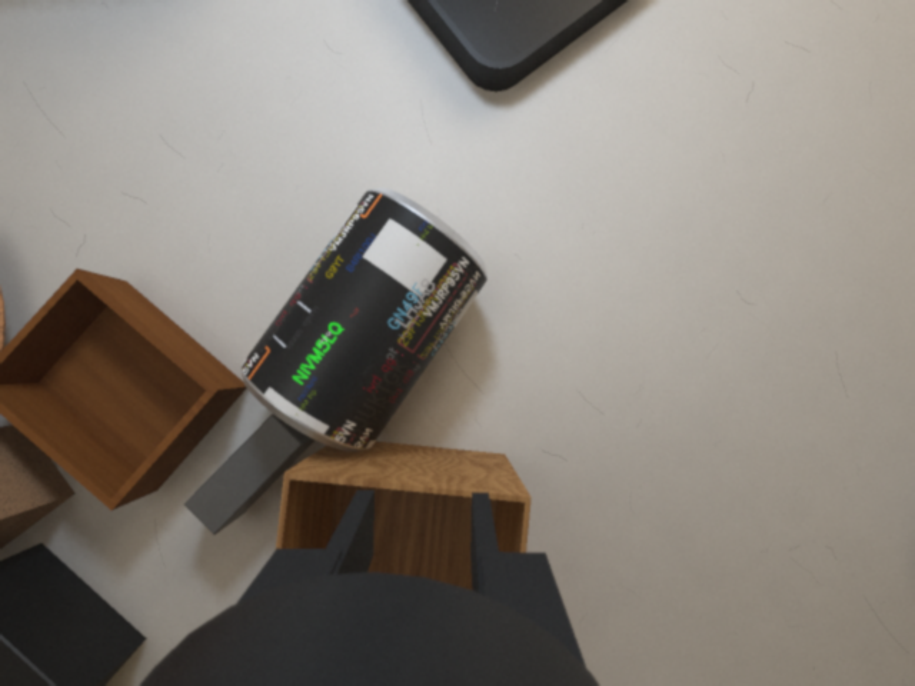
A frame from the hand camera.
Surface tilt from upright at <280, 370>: 71 deg
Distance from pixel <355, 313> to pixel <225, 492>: 118 mm
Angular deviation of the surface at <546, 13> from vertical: 90 deg
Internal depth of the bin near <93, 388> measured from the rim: 32 mm
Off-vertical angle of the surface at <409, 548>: 90 deg
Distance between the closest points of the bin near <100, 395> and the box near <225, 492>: 24 mm
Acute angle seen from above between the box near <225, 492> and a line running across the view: 46 deg
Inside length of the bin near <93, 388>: 86 mm
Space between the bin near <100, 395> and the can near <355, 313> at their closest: 18 mm
